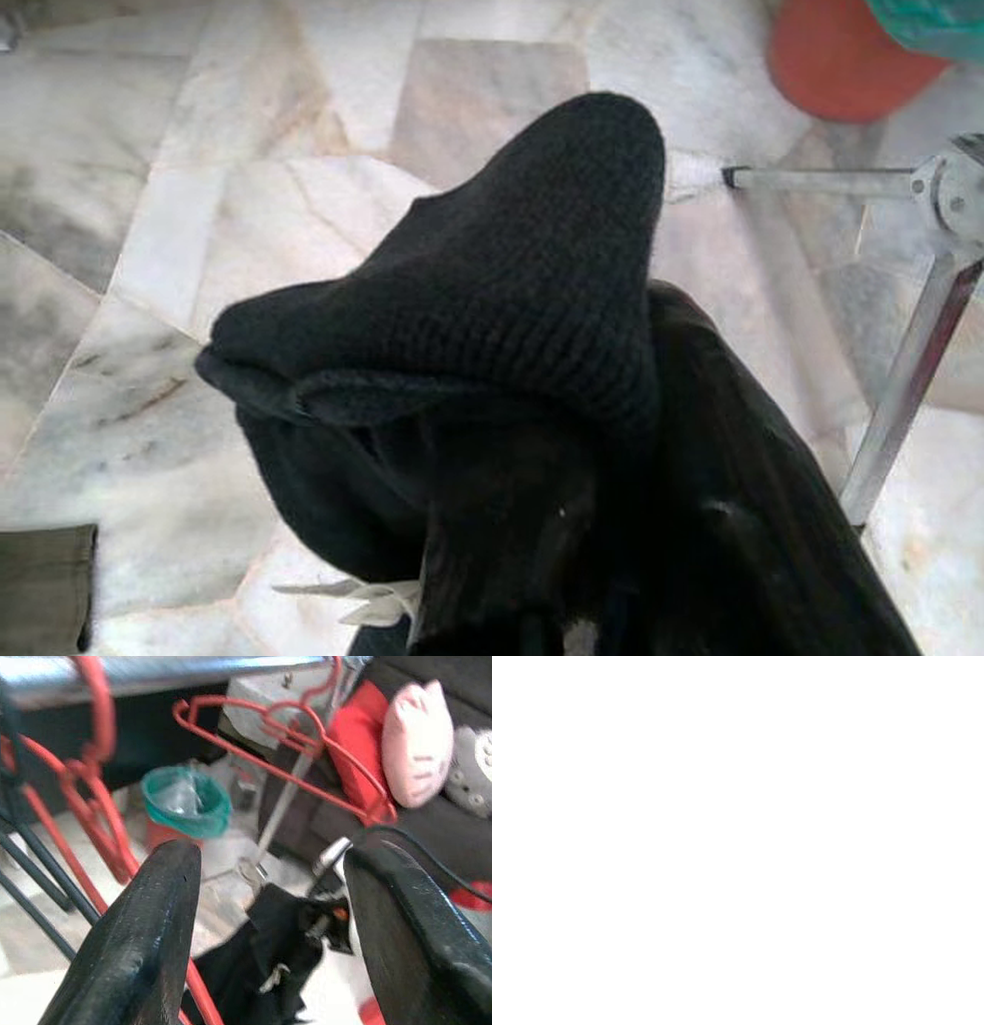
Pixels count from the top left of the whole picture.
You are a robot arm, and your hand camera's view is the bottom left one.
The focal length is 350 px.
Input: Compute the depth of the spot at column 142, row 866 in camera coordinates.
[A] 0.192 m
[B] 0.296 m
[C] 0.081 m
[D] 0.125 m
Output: [C]
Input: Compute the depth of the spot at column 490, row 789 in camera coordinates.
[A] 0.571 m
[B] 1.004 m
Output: [B]
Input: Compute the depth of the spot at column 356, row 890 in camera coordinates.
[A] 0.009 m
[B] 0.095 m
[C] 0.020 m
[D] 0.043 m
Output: [B]
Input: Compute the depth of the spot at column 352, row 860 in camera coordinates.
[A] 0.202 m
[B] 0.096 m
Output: [B]
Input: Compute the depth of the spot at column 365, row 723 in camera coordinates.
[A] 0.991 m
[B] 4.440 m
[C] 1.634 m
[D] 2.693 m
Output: [A]
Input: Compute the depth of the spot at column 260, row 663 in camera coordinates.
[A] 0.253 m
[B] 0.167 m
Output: [A]
